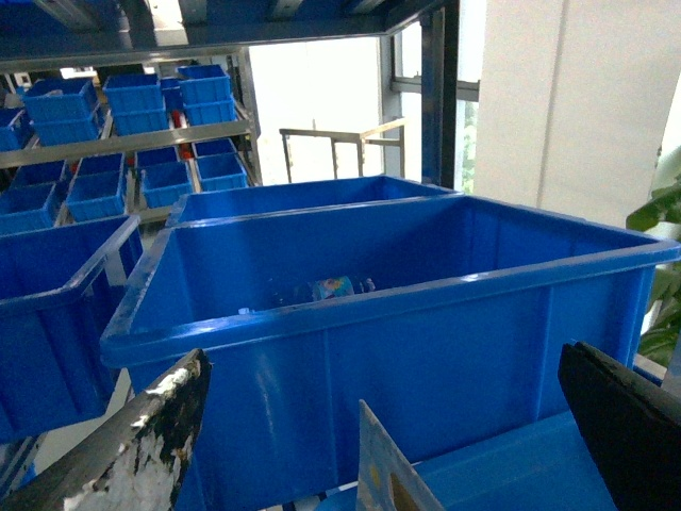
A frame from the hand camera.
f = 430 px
Question: Can you tell me which is farther away, the spot at pixel <247, 194> or the spot at pixel <251, 465>?
Answer: The spot at pixel <247, 194>

Question: Can you tell me which is farther away, the spot at pixel <102, 348> or the spot at pixel <436, 314>?
Answer: The spot at pixel <436, 314>

Question: Can you tell me which is farther away, the spot at pixel <480, 487> or the spot at pixel <61, 316>?
Answer: The spot at pixel <61, 316>

Question: How far back from the lens is the spot at pixel <131, 459>?
Answer: 7.0 centimeters

Question: Tell me how far it is between the spot at pixel <480, 487> and the spot at pixel <251, 465>.
Answer: 18.9 centimeters

Question: Please estimate how far the spot at pixel <102, 348> lies from the spot at pixel <61, 316>.
Answer: 27.4 centimeters

